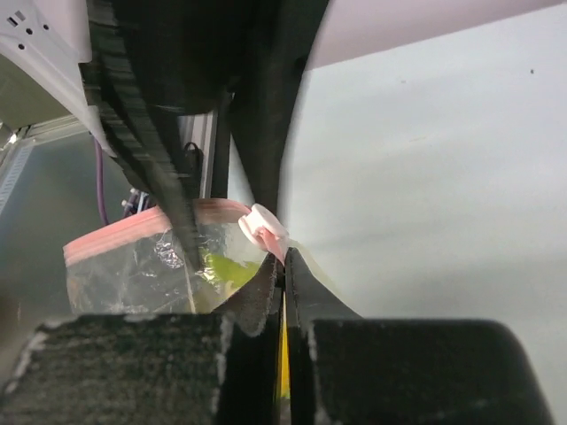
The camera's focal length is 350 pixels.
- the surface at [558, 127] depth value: 48.4 cm
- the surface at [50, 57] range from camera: 39.3 cm
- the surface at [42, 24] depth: 38.4 cm
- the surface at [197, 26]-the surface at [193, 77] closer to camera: the surface at [197, 26]
